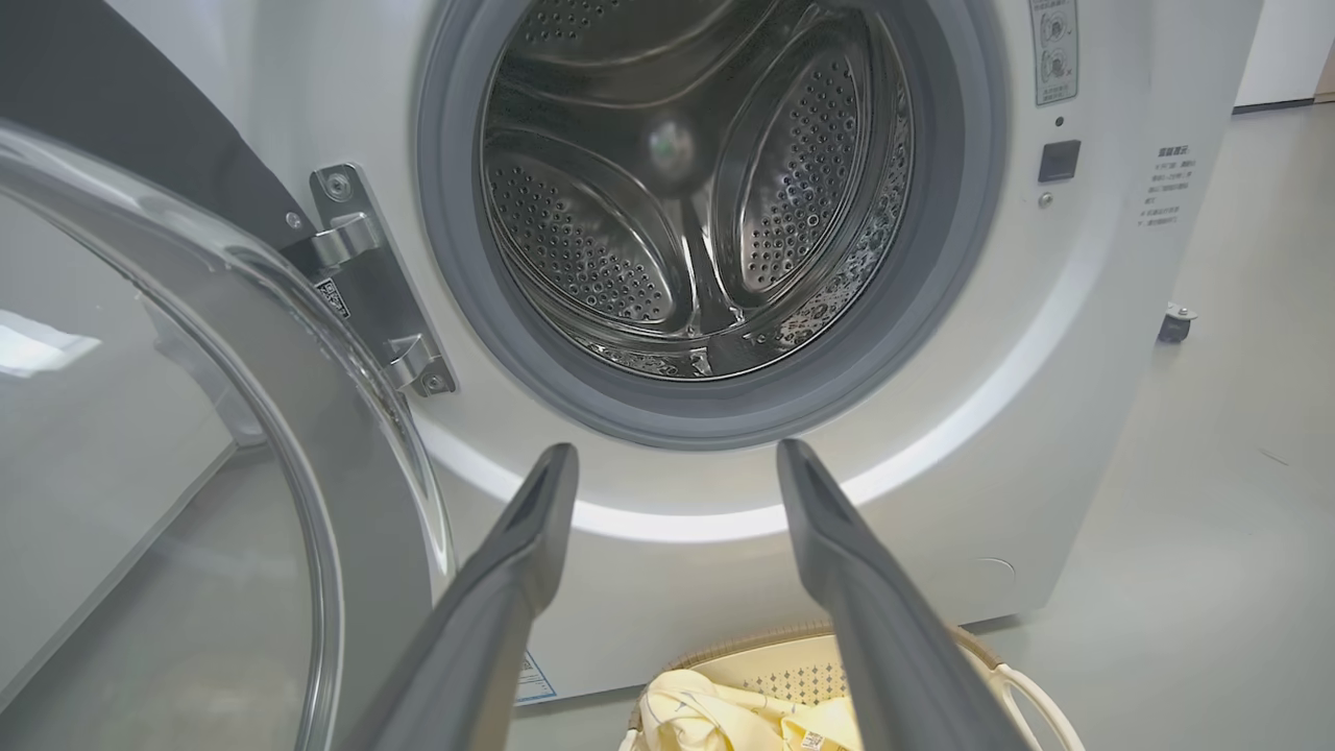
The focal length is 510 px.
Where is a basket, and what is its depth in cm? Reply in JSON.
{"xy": [780, 663], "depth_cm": 43.0}
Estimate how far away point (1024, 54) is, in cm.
26.2
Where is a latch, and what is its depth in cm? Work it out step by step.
Location: (359, 277)
Endpoints: (313, 173), (408, 386)
Size in the image = √((408 - 313)² + (386 - 173)²) = 233 px
Physical size ≈ 12.5 cm
Depth = focal length × physical size / size in the image = 510 × 12.5 / 233 = 27.4 cm
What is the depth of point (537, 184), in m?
0.56
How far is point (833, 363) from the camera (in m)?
0.36
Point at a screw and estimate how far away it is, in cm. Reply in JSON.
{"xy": [336, 184], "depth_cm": 26.8}
